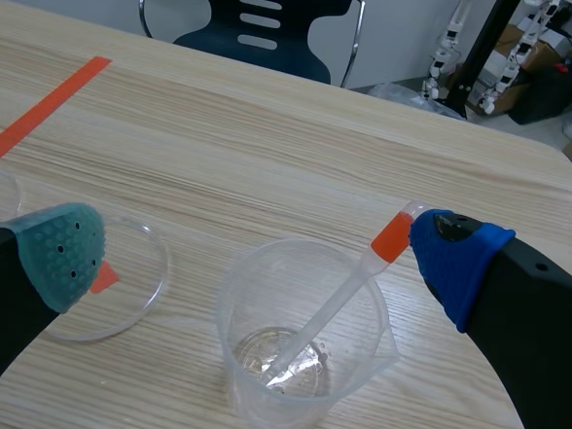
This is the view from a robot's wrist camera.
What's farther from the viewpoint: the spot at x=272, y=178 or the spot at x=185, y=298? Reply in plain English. Between the spot at x=272, y=178 and the spot at x=185, y=298, the object deeper in the scene is the spot at x=272, y=178.
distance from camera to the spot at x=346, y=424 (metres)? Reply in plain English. The distance between the lens and the spot at x=346, y=424 is 0.224 m.
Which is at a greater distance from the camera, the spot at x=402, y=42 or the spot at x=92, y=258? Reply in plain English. Looking at the spot at x=402, y=42 and the spot at x=92, y=258, the one further back is the spot at x=402, y=42.
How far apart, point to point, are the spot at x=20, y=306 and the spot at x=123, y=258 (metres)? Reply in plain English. The segment joining the spot at x=20, y=306 and the spot at x=123, y=258 has a length of 0.198 m.
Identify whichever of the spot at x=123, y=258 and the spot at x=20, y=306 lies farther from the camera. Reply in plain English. In terms of distance to the camera, between the spot at x=123, y=258 and the spot at x=20, y=306 the larger belongs to the spot at x=123, y=258.
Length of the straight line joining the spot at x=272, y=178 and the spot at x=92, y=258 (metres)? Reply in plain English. The spot at x=92, y=258 lies at a distance from the spot at x=272, y=178 of about 0.242 m.
